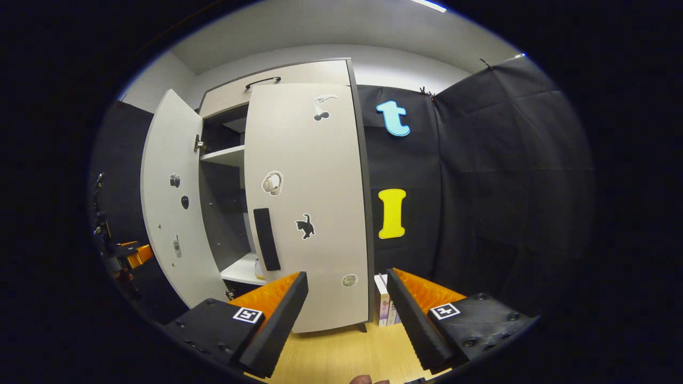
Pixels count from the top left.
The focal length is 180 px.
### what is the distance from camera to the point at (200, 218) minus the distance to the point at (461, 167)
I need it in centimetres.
About -48.9 cm.

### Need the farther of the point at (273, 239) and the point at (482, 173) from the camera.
The point at (482, 173) sits farther back.

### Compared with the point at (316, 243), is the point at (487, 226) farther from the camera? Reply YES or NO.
YES

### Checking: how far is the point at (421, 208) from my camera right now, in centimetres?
The depth is 102.9 cm.

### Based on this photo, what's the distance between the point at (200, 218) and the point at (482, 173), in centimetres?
Straight line: 126.3 cm.

